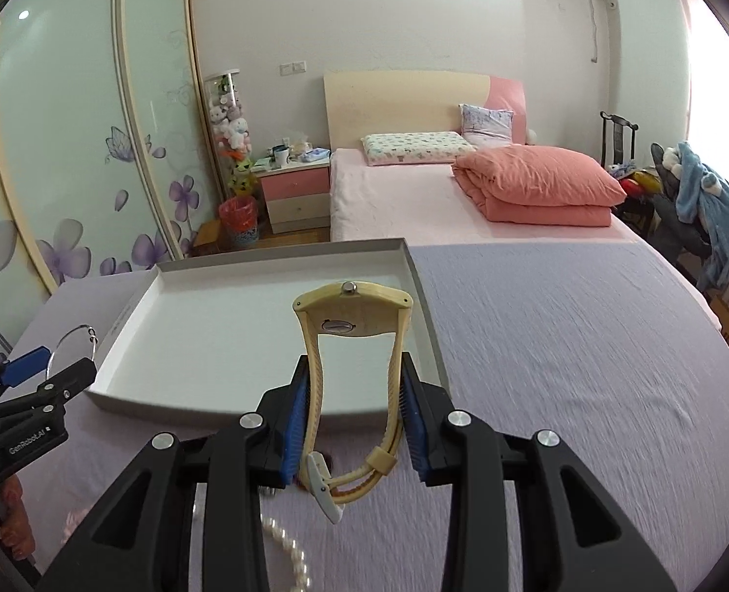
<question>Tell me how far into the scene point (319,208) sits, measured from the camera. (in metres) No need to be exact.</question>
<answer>1.83</answer>
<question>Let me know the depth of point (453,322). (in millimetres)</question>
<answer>265</answer>
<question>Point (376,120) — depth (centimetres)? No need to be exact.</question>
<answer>173</answer>
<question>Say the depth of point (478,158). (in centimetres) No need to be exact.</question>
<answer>107</answer>
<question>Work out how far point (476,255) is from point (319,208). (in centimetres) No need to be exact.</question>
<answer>162</answer>
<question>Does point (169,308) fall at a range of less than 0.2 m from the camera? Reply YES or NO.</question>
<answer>NO</answer>
